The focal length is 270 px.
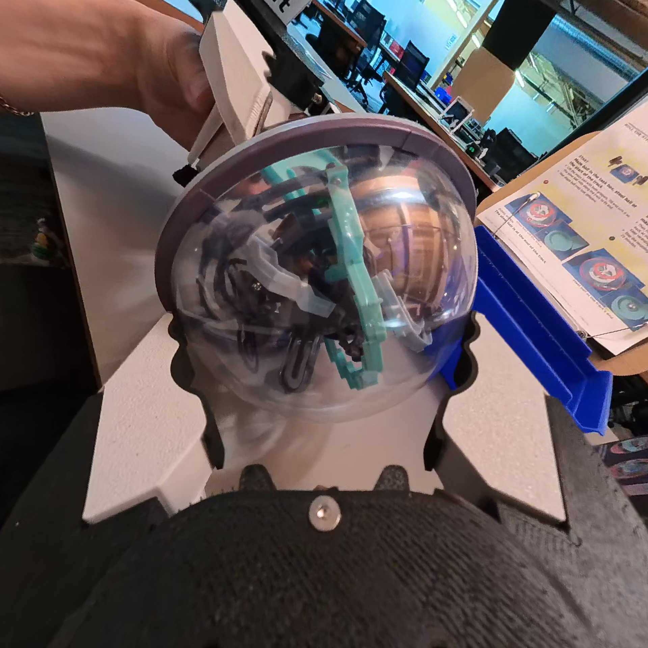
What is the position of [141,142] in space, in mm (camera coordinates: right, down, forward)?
(-182, -180, 271)

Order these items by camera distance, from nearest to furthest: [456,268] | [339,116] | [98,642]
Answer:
[98,642], [339,116], [456,268]

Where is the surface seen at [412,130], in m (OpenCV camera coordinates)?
(0.029, -0.063, 0.089)

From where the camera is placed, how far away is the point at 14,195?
2.945ft

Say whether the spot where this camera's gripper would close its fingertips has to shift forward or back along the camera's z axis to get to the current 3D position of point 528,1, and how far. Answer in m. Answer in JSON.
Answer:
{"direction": "forward", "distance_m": 1.130}

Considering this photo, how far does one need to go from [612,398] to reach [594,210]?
1.719 metres

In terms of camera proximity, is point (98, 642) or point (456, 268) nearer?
point (98, 642)

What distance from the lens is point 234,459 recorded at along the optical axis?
164mm

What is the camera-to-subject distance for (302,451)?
7.46 inches

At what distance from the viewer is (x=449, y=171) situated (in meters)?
0.106

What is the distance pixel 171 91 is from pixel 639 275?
0.582 meters

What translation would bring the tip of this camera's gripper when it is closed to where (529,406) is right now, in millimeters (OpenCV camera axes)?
(57, 37, -78)

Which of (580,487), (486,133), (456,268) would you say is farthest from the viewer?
(486,133)

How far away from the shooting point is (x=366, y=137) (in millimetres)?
89

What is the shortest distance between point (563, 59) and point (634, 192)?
7.199m

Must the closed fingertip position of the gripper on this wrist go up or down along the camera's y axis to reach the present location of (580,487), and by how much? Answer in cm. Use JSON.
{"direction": "down", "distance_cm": 4.9}

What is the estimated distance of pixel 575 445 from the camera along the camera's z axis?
65mm

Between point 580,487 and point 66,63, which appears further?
point 66,63

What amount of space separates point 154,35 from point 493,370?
25.2 centimetres

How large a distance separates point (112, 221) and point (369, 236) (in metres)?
0.215

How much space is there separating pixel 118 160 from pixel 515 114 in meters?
6.759

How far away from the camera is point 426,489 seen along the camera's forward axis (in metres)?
0.228

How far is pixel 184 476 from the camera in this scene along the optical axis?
6.3cm

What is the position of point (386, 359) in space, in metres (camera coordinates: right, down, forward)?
(0.025, 0.015, 0.110)

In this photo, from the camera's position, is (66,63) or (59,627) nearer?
(59,627)

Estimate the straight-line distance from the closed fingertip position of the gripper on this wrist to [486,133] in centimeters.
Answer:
245.5

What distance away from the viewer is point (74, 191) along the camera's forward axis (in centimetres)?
20.4
